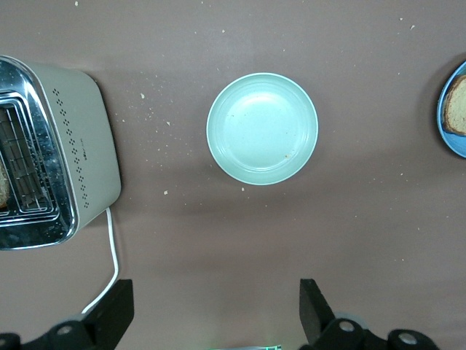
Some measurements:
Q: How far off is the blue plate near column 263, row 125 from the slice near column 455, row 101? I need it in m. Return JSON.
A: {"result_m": 0.338}
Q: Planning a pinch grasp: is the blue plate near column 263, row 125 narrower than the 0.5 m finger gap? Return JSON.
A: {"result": true}
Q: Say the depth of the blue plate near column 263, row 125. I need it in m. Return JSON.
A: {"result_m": 0.518}
